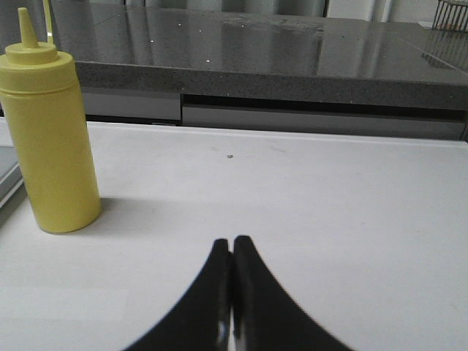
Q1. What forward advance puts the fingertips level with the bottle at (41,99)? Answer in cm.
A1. 18.9 cm

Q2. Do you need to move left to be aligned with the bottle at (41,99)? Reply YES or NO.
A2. YES

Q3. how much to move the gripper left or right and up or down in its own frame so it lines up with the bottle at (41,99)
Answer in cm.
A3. left: 15.5 cm, up: 2.0 cm

